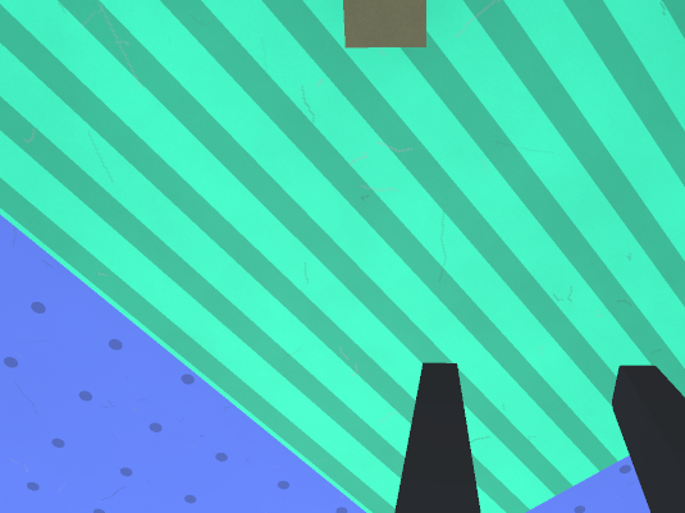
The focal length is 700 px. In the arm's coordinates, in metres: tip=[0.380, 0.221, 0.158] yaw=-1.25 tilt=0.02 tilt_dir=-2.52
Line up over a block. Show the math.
Block: at (384, 12)
Where the gripper would land: (467, 145)
Offset right in the picture ≈ -0.031 m
Offset up in the picture ≈ 0.049 m
Picture right, in the arm's axes = (cos(yaw), sin(yaw)) = (cos(-1.25), sin(-1.25)) = (0.315, -0.949)
Picture up, in the arm's axes = (-sin(yaw), cos(yaw)) = (0.949, 0.315)
Move = offset right * picture right + offset up * picture up = -0.031 * (0.315, -0.949) + 0.049 * (0.949, 0.315) = (0.037, 0.045) m
Goal = tip + move = (0.380, 0.221) + (0.037, 0.045) = (0.417, 0.266) m
Length of the move = sqrt(0.037^2 + 0.045^2) = 0.058 m
Lined up before moving (within 0.02 m)? 0.058 >= 0.02, so no
